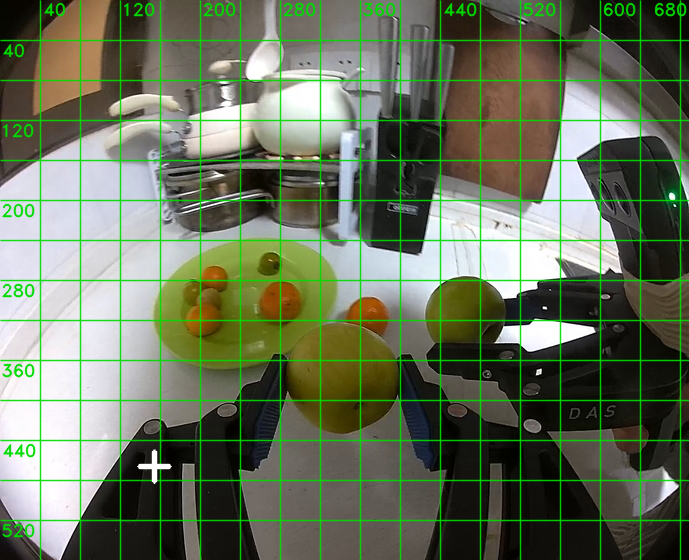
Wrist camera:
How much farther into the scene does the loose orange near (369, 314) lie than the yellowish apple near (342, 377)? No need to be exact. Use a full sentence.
Seen from the camera, the loose orange near (369, 314) lies further off than the yellowish apple near (342, 377) by about 148 mm.

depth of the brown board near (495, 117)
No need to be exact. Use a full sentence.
Along the camera's viewing axis, the brown board near (495, 117) is 337 mm out.

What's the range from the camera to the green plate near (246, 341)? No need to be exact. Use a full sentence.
The camera sees the green plate near (246, 341) at a depth of 245 mm.

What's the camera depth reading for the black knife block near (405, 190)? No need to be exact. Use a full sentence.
The photo places the black knife block near (405, 190) at a depth of 342 mm.

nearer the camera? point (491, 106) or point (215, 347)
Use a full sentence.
Of point (215, 347) and point (491, 106), the one nearer the lens is point (215, 347).

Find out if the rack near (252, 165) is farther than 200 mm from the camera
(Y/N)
Y

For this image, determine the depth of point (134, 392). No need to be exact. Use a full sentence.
Measured from the camera, point (134, 392) is 188 mm away.

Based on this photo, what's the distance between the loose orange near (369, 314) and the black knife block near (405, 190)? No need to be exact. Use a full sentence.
Going straight from the loose orange near (369, 314) to the black knife block near (405, 190) covers 201 mm.

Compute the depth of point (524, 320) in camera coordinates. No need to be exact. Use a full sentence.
Point (524, 320) is at a depth of 146 mm.

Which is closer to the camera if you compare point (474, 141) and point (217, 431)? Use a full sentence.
Comparing point (474, 141) with point (217, 431), the nearer to the camera is point (217, 431).

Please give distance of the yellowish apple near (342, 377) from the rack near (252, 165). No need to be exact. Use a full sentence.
The distance from the yellowish apple near (342, 377) to the rack near (252, 165) is 352 mm.

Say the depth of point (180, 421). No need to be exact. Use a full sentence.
From where the picture was taken, point (180, 421) is about 177 mm away.

